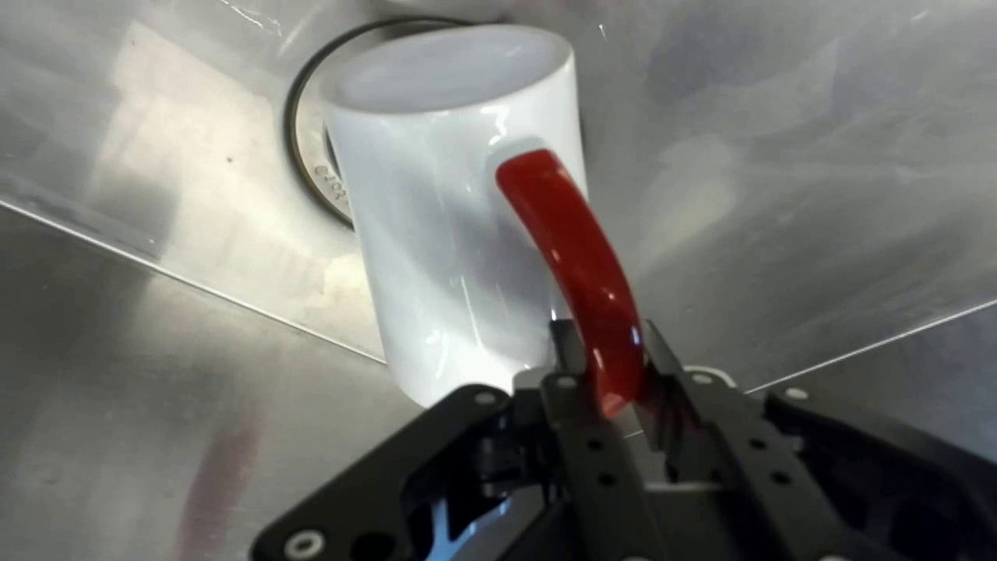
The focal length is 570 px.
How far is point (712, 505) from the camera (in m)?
0.09
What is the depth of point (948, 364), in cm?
31.9
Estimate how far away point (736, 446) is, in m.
0.10
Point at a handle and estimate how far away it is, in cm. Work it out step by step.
Position in the image: (534, 181)
Opposite edges: (526, 153), (636, 395)
Size in pixels = √((636 - 526)² + (395 - 153)²) = 266 px
Real size ≈ 6.8 cm
Distance = focal length × real size / size in pixels = 570 × 6.8 / 266 = 14.6 cm
